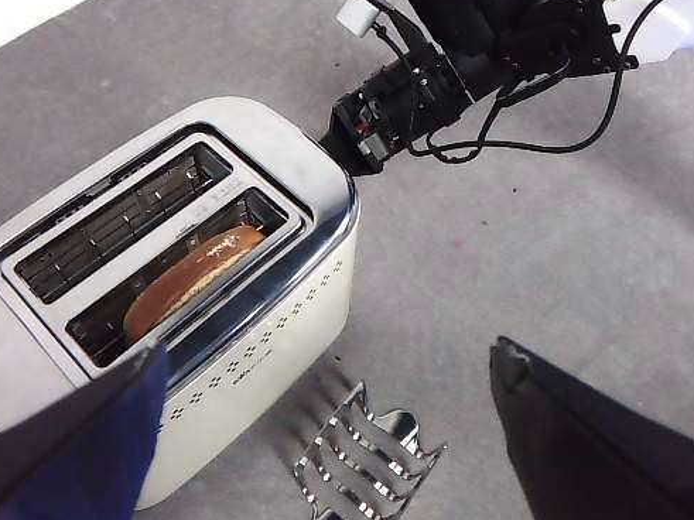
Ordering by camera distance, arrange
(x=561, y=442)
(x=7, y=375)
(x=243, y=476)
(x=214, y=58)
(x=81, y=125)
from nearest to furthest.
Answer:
(x=561, y=442), (x=7, y=375), (x=243, y=476), (x=81, y=125), (x=214, y=58)

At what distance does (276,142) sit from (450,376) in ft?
0.82

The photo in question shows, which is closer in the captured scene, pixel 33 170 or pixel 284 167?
pixel 284 167

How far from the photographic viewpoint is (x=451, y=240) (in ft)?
2.00

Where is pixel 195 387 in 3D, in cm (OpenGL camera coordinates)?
(-8.5, -7.2, -36.3)

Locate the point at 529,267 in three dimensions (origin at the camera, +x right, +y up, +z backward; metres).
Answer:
(0.168, -0.007, -0.597)

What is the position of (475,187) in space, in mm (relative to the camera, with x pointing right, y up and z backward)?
(128, 73, -642)

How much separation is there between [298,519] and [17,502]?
0.43 meters

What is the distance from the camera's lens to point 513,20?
0.43m

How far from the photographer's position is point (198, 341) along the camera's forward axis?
35.3 centimetres

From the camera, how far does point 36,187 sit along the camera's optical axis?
616 mm

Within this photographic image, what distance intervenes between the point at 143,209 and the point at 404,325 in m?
0.25

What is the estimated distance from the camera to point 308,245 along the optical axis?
0.39m

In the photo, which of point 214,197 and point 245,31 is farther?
point 245,31

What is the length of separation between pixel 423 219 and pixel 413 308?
0.318 ft

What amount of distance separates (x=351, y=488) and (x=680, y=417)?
27.2 cm

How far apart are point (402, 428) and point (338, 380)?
6.4cm

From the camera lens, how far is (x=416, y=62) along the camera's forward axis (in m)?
0.45

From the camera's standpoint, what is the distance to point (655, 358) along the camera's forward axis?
1.832 feet

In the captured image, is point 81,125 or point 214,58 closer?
point 81,125

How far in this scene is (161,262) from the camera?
0.39 m

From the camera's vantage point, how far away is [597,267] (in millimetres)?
600

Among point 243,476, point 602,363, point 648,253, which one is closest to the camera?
point 243,476
